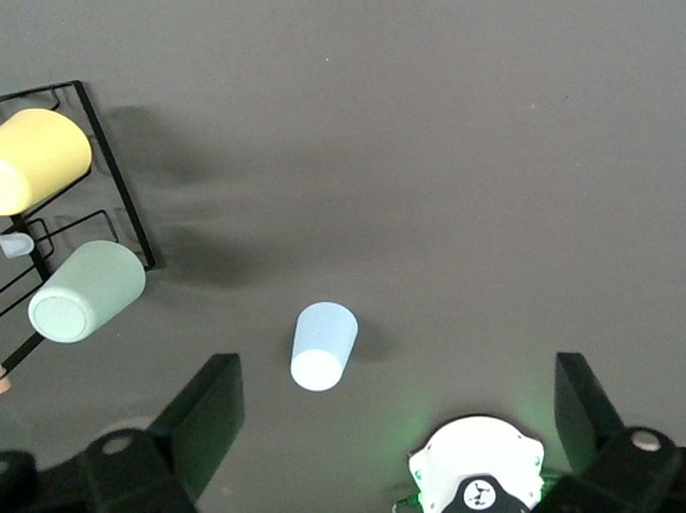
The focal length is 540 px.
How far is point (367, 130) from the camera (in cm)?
58.2
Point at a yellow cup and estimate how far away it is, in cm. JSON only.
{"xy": [37, 153], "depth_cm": 46.2}
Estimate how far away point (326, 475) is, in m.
0.78
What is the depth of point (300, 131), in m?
0.58
